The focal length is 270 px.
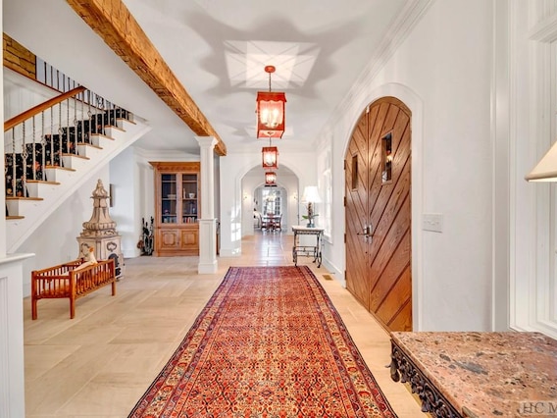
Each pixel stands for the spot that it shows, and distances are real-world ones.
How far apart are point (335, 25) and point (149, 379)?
10.6 ft

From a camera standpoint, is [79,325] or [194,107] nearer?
[79,325]

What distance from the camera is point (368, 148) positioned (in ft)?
10.8

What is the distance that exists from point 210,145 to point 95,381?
414 cm

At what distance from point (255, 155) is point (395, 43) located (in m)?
5.05

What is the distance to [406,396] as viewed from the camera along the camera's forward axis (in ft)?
6.07

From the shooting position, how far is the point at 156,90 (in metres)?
3.06

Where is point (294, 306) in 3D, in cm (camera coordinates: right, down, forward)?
(20, 122, 343)

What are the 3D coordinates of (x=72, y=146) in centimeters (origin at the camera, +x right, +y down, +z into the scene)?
(-298, -90, 384)

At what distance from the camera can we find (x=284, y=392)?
1840 millimetres

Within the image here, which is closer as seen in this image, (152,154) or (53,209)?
(53,209)

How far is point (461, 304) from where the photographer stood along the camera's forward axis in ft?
5.75

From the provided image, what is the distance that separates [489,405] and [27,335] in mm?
3665

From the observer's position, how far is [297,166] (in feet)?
24.0

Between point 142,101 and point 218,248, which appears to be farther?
point 218,248

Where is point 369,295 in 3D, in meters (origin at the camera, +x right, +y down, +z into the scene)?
(1.05, 1.01, 3.21)

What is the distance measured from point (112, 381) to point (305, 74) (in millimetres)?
3521

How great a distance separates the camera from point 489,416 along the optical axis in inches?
25.2

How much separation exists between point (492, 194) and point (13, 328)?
2.45 meters

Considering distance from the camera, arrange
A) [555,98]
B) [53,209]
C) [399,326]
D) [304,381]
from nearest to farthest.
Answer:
[555,98]
[304,381]
[399,326]
[53,209]

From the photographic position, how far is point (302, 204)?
298 inches

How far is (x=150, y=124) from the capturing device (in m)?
4.90

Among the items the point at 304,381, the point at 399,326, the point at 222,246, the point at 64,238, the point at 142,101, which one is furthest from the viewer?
the point at 222,246
